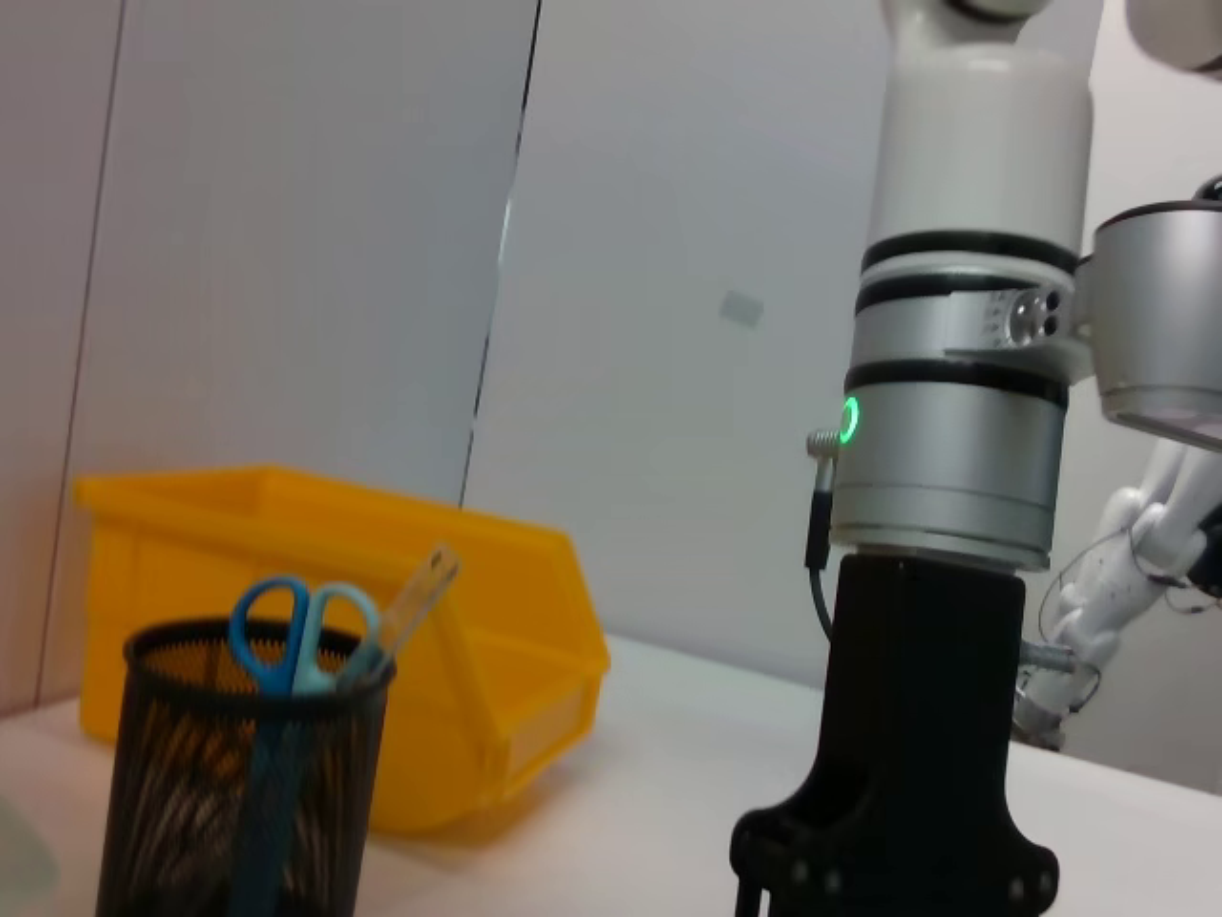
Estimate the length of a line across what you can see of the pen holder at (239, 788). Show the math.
Real span: about 7.7 cm
Edge pixels: (114, 762), (370, 790)
Apparent span = sqrt((370 - 114)^2 + (790 - 762)^2) = 258 px
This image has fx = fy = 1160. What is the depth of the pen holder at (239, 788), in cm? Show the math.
Depth = focal length * real span / apparent span = 1160 * 7.7 / 258 = 34.6 cm
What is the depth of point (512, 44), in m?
0.870
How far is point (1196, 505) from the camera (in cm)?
174.8
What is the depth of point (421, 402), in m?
0.844
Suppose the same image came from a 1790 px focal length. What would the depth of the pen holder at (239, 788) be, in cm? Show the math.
Depth = focal length * real span / apparent span = 1790 * 7.7 / 258 = 53.4 cm
